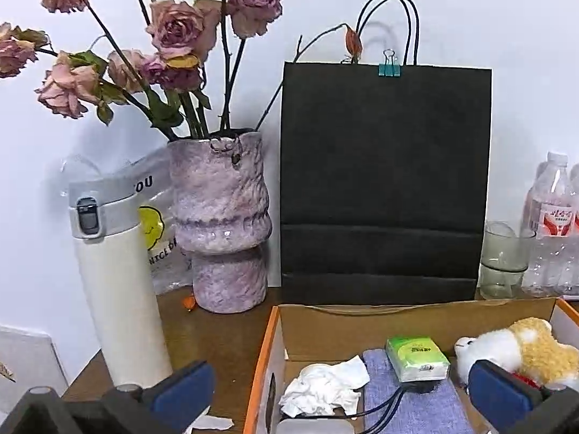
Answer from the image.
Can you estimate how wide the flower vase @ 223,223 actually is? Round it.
13 cm wide.
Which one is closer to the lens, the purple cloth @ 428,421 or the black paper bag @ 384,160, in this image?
It looks like the purple cloth is nearer.
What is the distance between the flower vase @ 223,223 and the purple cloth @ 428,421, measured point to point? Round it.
It's about 33 cm.
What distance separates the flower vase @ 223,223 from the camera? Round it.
48 cm, roughly.
